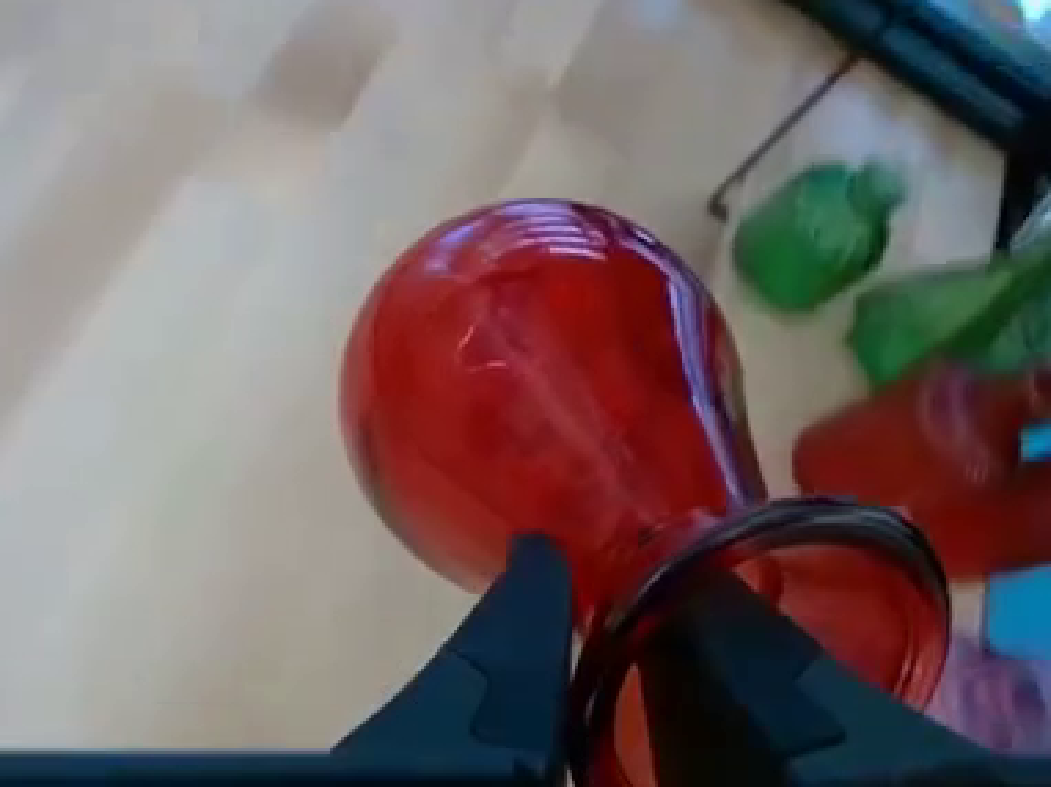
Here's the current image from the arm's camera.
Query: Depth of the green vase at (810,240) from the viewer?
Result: 441 millimeters
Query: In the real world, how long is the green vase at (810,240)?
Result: 86 millimeters
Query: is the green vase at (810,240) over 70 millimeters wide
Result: No
